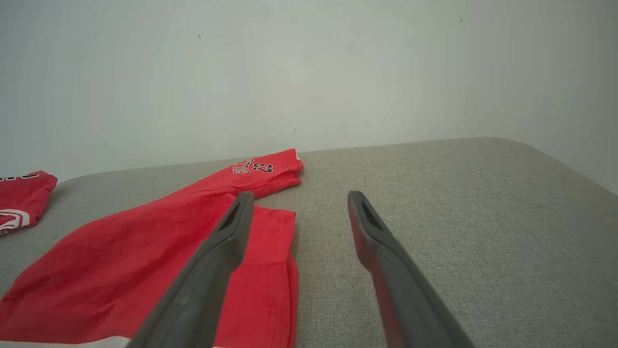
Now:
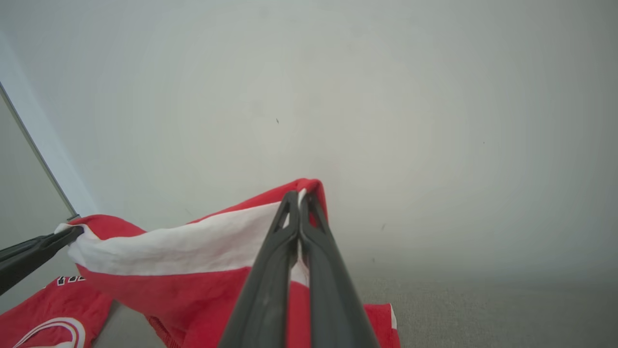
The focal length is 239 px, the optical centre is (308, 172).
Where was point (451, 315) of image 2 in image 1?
[362, 166]
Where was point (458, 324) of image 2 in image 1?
[365, 168]
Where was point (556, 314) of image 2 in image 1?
[422, 157]
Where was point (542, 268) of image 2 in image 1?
[417, 143]
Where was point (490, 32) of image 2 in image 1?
out of view
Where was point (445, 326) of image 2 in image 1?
[358, 170]
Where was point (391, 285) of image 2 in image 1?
[324, 162]
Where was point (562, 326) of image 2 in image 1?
[425, 160]
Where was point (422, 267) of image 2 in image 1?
[344, 153]
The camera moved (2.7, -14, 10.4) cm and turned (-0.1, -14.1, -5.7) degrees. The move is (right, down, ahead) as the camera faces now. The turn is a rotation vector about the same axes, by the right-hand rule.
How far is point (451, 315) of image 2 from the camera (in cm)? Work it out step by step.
Match in image 1: (362, 166)
Lens distortion: small
Corrected for the turn = (362, 166) rotated by (0.1, 14.1, 5.7) degrees = (429, 174)
Shift in y = 174 - 315 = -141 px
Pixels from centre = 174 - 172 = 2 px
Depth = (focal length × move down - pixels from centre × move ahead) / shift = (239 × (-14) - 2 × 10.4) / (-141) = (-3346 - 20.8) / (-141) = -3366.8 / (-141) = 23.9 cm
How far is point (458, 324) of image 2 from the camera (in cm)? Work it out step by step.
Match in image 1: (365, 168)
Lens distortion: small
Corrected for the turn = (365, 168) rotated by (0.1, 14.1, 5.7) degrees = (433, 177)
Shift in y = 177 - 324 = -147 px
Pixels from centre = 177 - 172 = 5 px
Depth = (focal length × move down - pixels from centre × move ahead) / shift = (239 × (-14) - 5 × 10.4) / (-147) = (-3346 - 52) / (-147) = -3398 / (-147) = 23.1 cm
